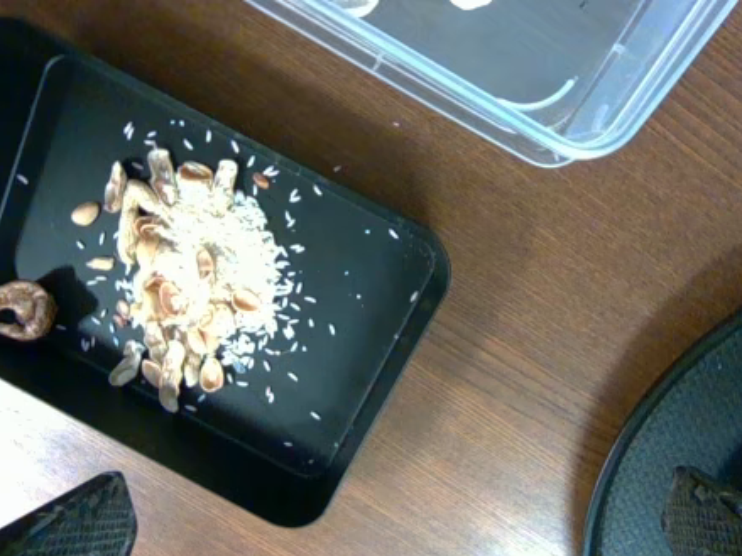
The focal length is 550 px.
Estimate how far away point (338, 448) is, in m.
0.337
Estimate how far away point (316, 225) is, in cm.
30.8
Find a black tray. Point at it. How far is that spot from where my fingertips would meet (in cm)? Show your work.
Where the fingertips would meet: pixel (399, 500), depth ≈ 9.5 cm
Black tray: pixel (48, 103), depth ≈ 30.8 cm
Forward = object depth - fingertip depth = 30.8 - 9.5 = 21.3 cm
Right of the fingertips ≈ -20.1 cm
Down from the fingertips ≈ -14.9 cm
Distance = √(forward² + right² + down²) = √(21.3² + (-20.1)² + (-14.9)²) = 32.9 cm
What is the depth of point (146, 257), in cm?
31.2
